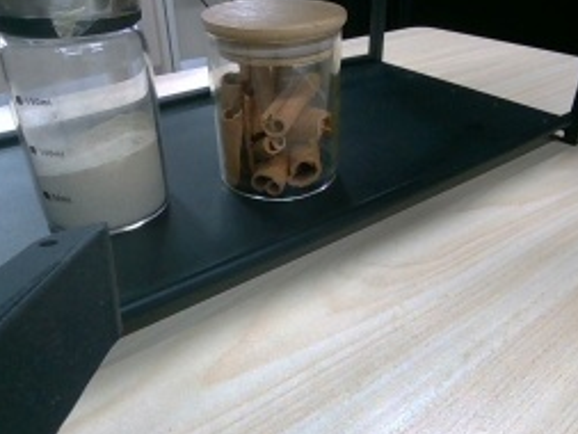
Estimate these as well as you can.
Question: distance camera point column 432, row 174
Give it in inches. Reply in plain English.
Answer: The depth of point column 432, row 174 is 10.5 inches.

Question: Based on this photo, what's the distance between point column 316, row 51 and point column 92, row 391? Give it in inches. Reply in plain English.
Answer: The vector from point column 316, row 51 to point column 92, row 391 has a length of 6.5 inches.

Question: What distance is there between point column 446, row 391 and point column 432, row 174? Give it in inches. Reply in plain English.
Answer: Point column 446, row 391 and point column 432, row 174 are 5.2 inches apart.

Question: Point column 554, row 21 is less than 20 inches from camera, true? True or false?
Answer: false

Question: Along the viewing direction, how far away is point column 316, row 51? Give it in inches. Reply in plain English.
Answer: From where the picture was taken, point column 316, row 51 is about 8.9 inches away.

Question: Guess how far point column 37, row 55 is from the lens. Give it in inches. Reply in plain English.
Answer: In this image, the depth of point column 37, row 55 is roughly 7.4 inches.

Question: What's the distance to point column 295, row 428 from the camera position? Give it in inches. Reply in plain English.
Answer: In camera coordinates, point column 295, row 428 has a depth of 6.2 inches.

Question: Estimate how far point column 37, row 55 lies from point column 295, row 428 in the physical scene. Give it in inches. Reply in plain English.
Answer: The segment joining point column 295, row 428 and point column 37, row 55 has a length of 6.4 inches.

